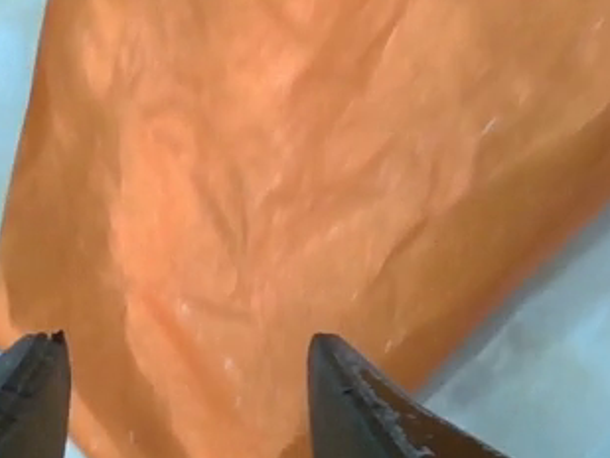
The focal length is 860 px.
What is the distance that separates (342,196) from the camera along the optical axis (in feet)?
0.66

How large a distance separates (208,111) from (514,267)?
8.2 centimetres

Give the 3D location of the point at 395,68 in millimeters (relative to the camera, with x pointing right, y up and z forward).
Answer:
(21, 37, 203)

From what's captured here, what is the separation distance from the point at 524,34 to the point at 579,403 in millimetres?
88

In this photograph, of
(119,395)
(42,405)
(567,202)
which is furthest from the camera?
(119,395)

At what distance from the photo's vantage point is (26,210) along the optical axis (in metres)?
0.23

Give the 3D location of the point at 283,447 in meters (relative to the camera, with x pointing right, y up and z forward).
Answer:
(-0.006, -0.051, 0.201)

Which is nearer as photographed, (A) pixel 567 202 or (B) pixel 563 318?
(A) pixel 567 202

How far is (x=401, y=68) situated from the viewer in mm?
202

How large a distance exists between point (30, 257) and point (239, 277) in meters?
0.07

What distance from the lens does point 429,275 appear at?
0.20 m

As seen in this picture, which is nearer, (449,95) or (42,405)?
(42,405)

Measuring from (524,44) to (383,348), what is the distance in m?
0.07

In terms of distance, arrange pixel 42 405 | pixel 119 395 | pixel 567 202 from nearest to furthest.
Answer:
pixel 42 405, pixel 567 202, pixel 119 395

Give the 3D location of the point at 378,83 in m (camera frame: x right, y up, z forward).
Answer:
(0.016, 0.034, 0.203)

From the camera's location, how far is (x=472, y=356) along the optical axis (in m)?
0.22

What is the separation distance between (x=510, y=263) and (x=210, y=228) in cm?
7.0

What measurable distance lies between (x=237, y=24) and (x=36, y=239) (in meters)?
0.08

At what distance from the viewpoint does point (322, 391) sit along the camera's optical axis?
0.13 meters

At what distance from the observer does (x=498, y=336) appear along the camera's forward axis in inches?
8.71

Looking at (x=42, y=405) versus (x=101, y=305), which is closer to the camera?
(x=42, y=405)

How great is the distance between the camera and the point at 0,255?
23.7cm

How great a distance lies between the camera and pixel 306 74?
0.685 ft
